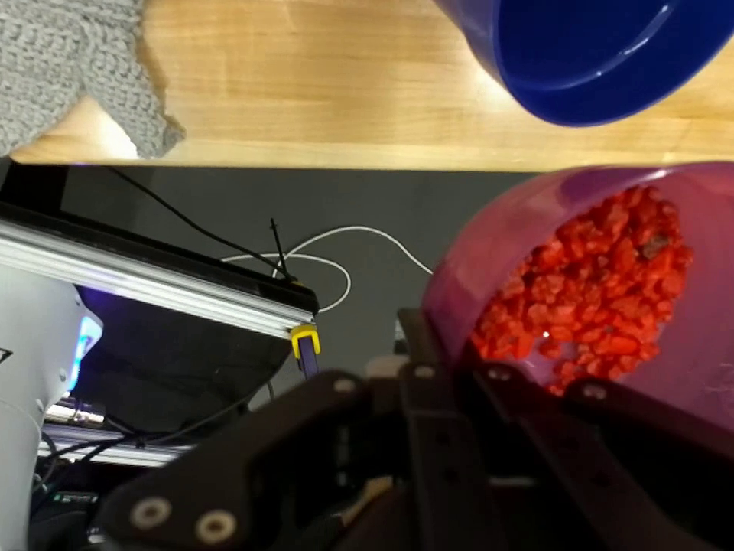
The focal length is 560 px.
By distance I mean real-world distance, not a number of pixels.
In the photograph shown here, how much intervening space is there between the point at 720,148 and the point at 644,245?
33.0 centimetres

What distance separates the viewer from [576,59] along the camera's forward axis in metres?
0.211

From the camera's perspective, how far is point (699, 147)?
449 mm

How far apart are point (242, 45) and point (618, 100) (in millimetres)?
191

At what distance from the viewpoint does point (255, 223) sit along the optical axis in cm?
149.6

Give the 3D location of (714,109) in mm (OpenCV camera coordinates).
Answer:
(252, -121, 429)

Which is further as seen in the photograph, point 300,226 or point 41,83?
point 300,226

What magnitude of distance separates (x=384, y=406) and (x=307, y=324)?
0.505m

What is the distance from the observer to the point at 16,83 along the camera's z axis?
0.268m

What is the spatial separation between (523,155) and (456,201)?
50.36 inches

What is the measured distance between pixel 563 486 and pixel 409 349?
0.203 feet

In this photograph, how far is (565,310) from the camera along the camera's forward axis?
19.8 cm

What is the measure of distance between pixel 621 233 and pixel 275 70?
20.6 cm

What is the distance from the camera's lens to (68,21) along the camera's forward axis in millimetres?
255

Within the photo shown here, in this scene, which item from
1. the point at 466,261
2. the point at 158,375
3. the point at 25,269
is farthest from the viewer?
the point at 158,375

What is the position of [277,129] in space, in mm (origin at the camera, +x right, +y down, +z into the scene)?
(-54, -88, 335)

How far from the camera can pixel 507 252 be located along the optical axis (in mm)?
145

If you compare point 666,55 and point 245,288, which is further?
point 245,288

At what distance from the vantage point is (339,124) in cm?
34.5

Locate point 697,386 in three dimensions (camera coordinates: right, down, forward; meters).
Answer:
(0.121, 0.041, 0.216)

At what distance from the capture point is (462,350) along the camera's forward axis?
5.41 inches

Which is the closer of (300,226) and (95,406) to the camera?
(95,406)

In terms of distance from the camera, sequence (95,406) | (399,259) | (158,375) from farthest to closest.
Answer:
(399,259) → (158,375) → (95,406)
